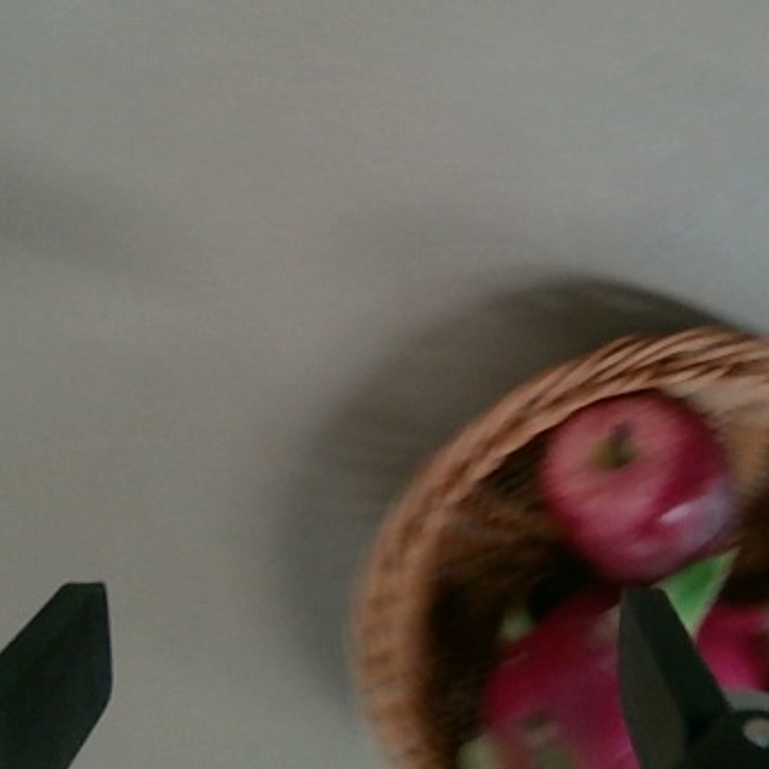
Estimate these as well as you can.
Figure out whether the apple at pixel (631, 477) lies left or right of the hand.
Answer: right
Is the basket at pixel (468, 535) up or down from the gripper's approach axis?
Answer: down
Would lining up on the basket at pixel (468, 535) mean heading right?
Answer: yes
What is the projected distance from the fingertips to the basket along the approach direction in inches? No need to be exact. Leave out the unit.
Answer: 8
